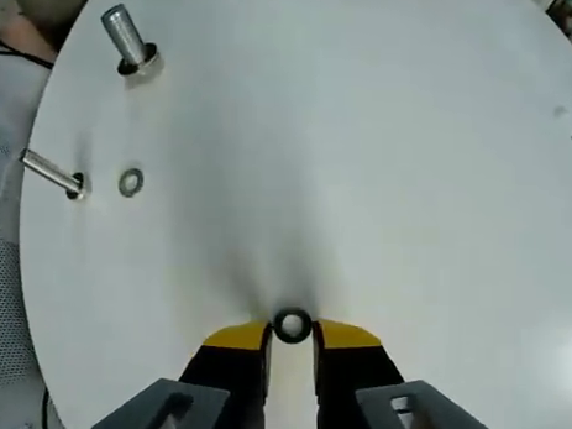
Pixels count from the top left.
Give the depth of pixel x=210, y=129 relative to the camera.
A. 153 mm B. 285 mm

A

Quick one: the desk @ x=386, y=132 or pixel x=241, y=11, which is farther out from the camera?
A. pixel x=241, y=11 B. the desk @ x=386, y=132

A

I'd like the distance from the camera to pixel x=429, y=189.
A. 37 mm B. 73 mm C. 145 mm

C

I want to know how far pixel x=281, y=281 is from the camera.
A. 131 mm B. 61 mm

A

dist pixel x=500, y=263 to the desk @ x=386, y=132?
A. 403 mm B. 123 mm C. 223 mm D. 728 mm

B

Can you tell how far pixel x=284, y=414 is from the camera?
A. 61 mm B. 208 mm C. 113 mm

C

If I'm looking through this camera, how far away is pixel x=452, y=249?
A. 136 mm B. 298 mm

A

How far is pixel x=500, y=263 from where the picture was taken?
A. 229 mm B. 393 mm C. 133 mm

C

